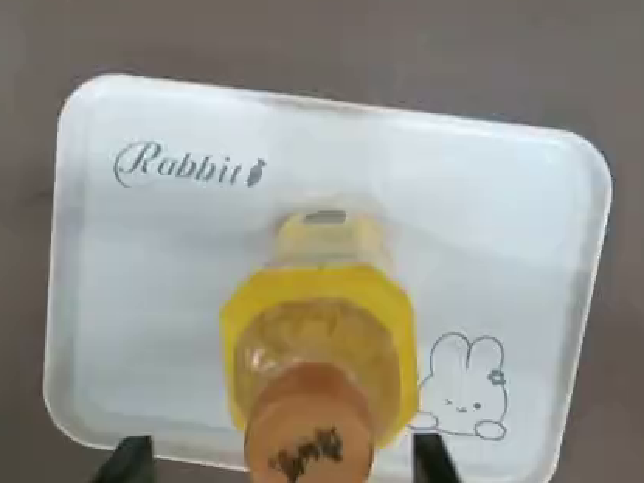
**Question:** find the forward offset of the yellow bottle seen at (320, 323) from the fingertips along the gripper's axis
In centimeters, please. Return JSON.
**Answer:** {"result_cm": 1.8}

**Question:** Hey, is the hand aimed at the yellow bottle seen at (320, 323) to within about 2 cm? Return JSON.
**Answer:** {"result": false}

